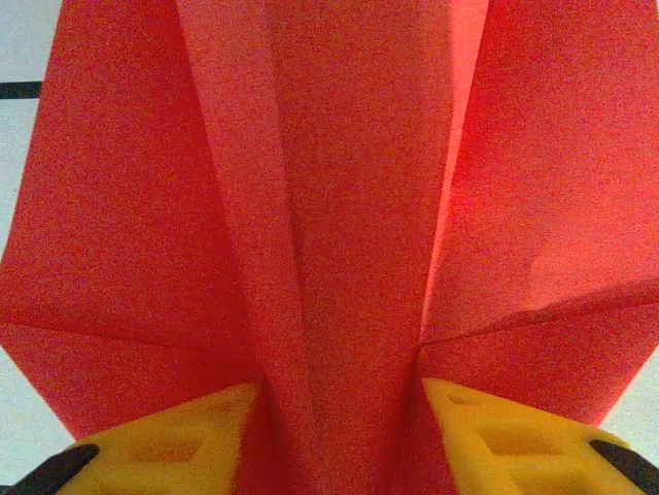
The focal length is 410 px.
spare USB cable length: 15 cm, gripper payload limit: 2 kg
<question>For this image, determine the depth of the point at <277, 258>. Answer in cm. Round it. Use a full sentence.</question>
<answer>Looking through the camera, the point at <277, 258> is about 7 centimetres away.</answer>
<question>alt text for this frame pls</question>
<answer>Close-up of folded red paper between two yellow gripper fingers.</answer>
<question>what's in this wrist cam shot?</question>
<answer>A folded piece of red paper fills most of the view, with yellow gripper fingers at the bottom left and right and a pale surface with dark lines showing at the edges.</answer>
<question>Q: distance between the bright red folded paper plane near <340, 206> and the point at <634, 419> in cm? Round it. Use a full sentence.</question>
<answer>Measured in 3D, the distance from the bright red folded paper plane near <340, 206> to the point at <634, 419> is 8 centimetres.</answer>
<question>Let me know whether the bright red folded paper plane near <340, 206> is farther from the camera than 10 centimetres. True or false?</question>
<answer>false</answer>
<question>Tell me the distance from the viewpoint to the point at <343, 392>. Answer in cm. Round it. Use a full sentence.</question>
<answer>The point at <343, 392> sits 8 centimetres from the camera.</answer>
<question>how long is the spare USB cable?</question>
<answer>The spare USB cable is 15 cm long.</answer>
